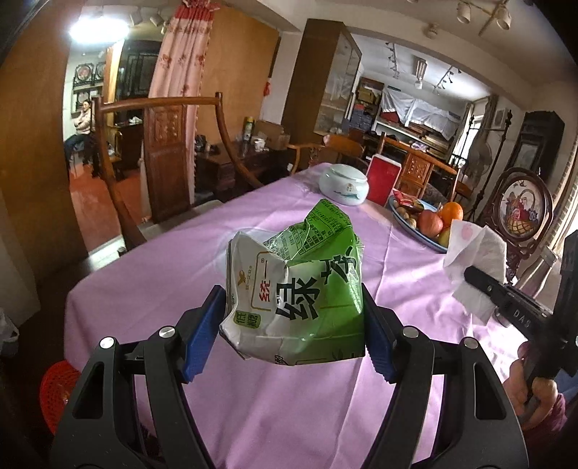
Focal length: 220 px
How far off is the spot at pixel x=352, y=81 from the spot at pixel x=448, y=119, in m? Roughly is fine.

2.59 meters

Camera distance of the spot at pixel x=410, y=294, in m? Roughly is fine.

0.34 meters

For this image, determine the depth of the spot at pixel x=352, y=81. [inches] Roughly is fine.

105 inches

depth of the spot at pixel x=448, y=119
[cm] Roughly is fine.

343 centimeters

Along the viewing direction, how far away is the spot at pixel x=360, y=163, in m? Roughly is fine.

1.53 meters

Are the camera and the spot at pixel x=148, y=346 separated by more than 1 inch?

Yes

